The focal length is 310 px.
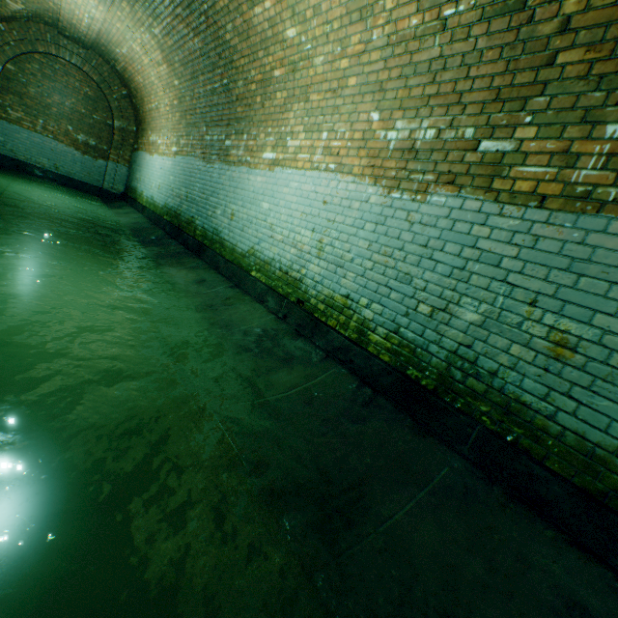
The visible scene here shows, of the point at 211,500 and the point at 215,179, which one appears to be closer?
the point at 211,500

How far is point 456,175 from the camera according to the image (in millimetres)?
2627

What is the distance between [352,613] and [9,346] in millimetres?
2819

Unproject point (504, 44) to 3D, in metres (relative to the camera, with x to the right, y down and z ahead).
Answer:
(1.48, -2.00, 2.34)

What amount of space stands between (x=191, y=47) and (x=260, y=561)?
825 centimetres

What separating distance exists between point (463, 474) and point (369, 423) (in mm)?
706

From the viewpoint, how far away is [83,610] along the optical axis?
1.11 metres

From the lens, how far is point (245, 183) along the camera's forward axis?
529 centimetres

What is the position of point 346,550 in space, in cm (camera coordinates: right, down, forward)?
(19, 122, 156)

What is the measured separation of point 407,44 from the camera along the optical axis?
9.59 feet

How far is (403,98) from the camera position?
9.96ft

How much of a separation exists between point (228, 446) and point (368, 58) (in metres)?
3.96

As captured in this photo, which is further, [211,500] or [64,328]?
[64,328]

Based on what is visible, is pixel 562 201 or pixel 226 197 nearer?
pixel 562 201

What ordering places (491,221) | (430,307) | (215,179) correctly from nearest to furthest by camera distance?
(491,221)
(430,307)
(215,179)

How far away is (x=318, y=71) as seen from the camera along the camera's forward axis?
153 inches

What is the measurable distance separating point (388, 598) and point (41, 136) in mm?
15338

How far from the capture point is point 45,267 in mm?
3998

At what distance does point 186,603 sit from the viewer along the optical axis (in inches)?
48.8

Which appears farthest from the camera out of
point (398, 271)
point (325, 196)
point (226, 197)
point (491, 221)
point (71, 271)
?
point (226, 197)

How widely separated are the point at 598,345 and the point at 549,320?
28 cm

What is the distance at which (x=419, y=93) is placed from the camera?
2.90 meters

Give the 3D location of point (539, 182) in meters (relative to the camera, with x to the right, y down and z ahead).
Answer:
(1.63, -0.89, 2.19)
